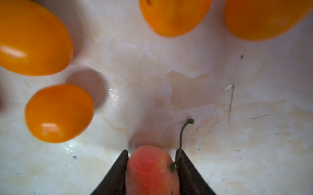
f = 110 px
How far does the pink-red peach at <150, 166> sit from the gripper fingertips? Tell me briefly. roughly 0.9 inches
